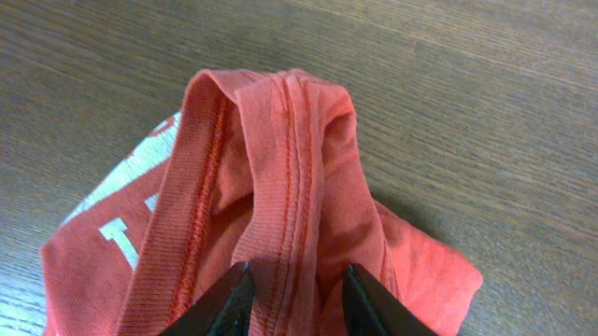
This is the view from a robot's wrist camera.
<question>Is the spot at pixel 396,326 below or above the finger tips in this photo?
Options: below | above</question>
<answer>below</answer>
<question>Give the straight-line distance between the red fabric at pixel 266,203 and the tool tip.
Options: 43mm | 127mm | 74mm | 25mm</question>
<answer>25mm</answer>
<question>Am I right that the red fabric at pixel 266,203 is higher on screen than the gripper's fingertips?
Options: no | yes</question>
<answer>yes</answer>
